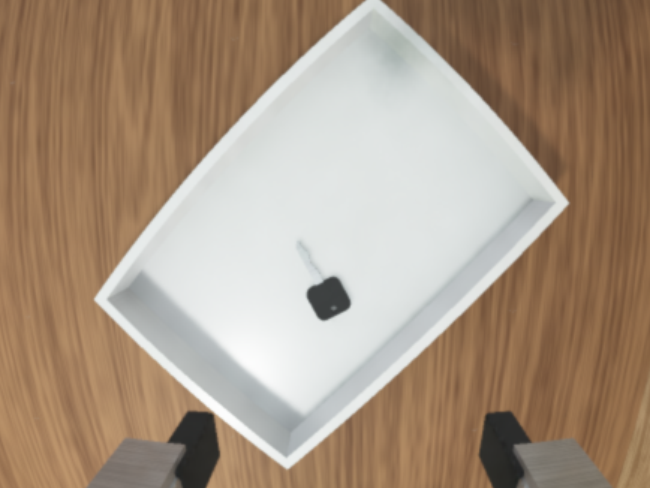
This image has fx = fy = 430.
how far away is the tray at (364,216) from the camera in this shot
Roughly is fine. I'd estimate 29 cm.
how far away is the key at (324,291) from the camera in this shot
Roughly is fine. I'd estimate 29 cm.
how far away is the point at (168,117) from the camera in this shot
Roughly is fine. I'd estimate 29 cm.
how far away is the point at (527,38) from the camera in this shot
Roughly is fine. I'd estimate 27 cm.
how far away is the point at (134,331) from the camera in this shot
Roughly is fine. I'd estimate 27 cm.
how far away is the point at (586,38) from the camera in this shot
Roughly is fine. I'd estimate 27 cm.
